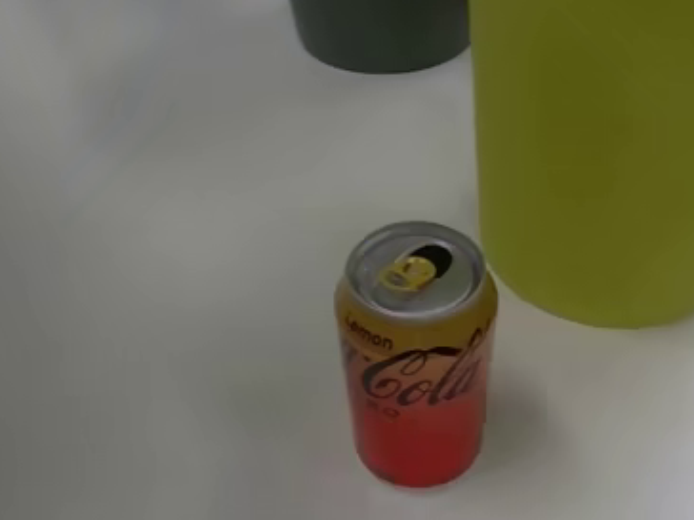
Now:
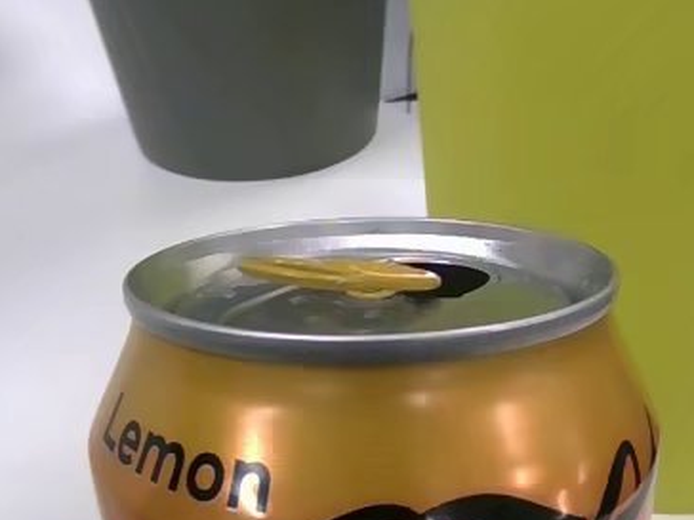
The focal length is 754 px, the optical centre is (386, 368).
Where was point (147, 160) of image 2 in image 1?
[307, 52]
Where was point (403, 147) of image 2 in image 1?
hidden
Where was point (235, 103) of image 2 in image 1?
[371, 17]
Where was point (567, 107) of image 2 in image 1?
[528, 97]
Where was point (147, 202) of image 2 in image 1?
[303, 84]
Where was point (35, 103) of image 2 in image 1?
out of view
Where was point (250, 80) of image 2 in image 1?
[384, 2]
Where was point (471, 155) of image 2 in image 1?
[490, 108]
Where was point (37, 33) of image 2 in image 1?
out of view
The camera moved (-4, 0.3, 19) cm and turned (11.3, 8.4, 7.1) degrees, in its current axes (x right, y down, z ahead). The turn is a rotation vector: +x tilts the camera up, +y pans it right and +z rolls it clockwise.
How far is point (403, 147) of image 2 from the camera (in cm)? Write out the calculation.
Same point in image 1: hidden, so can't triangulate
Depth ≈ 48.5 cm
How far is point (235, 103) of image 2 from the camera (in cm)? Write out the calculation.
Same point in image 1: (371, 17)
Lens distortion: small
Corrected for the turn = (371, 17) rotated by (-11.3, -8.4, -7.1) degrees = (232, 191)
Shift in y = 191 − 103 = 88 px
Pixels from centre = 191 − 368 = -177 px
Depth = (focal length × move down − pixels from centre × move ahead) / shift = (754 × 0.3 − (-177) × 19) / 88 = (226.2 − (-3363)) / 88 = 3589.2 / 88 = 40.8 cm
